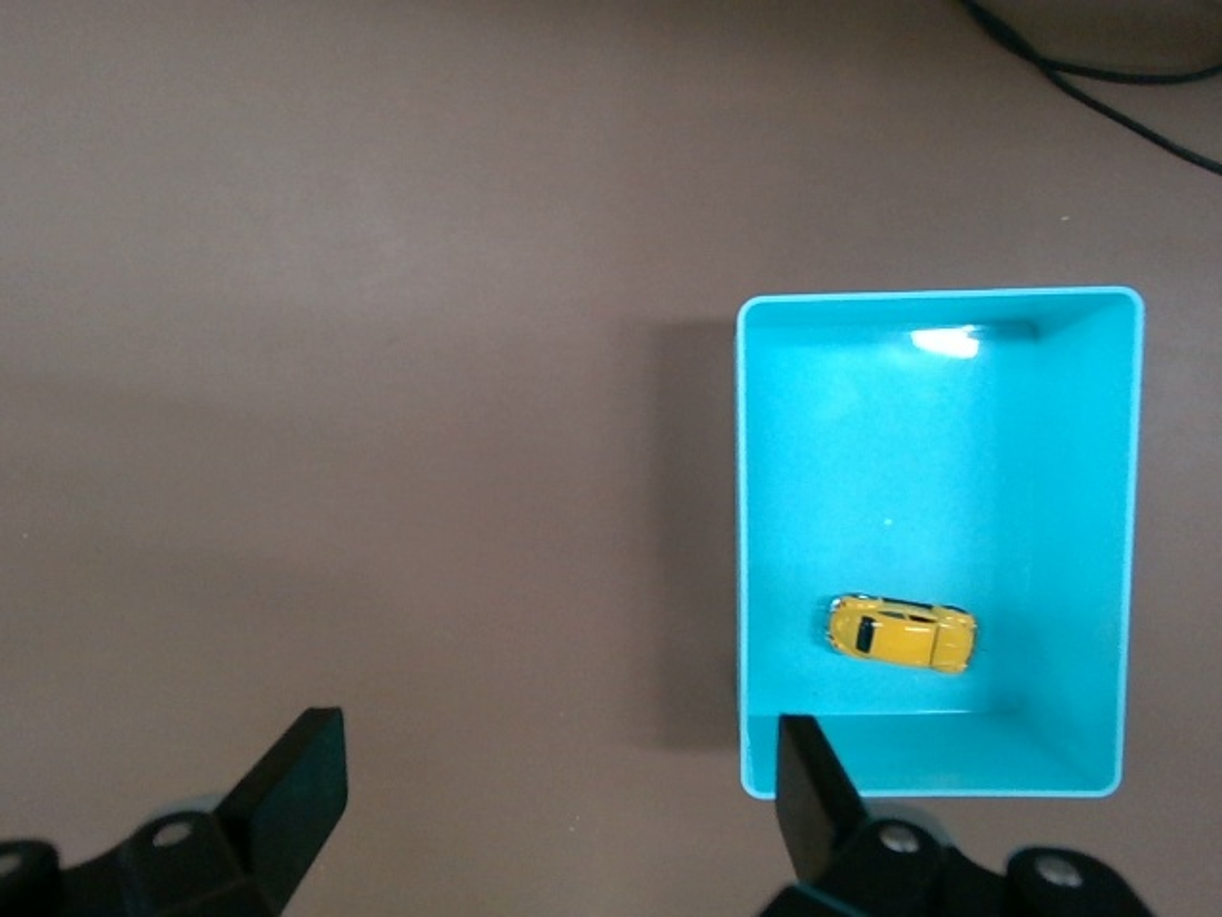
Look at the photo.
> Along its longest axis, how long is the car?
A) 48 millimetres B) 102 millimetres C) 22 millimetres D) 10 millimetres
B) 102 millimetres
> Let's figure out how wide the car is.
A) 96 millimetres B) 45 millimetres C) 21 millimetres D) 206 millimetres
B) 45 millimetres
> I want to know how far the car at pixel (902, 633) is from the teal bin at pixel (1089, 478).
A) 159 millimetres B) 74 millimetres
A) 159 millimetres
